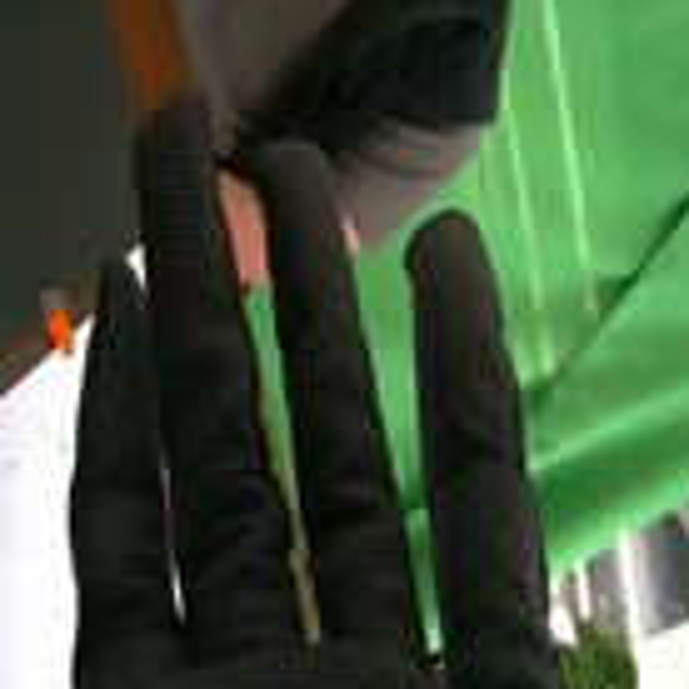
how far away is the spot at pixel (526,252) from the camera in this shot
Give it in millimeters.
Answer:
1394 millimeters from the camera.
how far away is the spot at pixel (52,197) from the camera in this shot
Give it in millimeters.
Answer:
Approximately 258 millimeters.
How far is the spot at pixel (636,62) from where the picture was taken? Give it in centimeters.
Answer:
The camera is 130.6 centimeters from the spot at pixel (636,62).
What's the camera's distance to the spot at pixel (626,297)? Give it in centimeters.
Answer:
It's about 139.7 centimeters away.
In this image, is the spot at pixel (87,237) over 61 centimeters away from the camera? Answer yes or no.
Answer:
no
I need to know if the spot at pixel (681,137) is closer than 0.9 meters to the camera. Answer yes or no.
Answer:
no
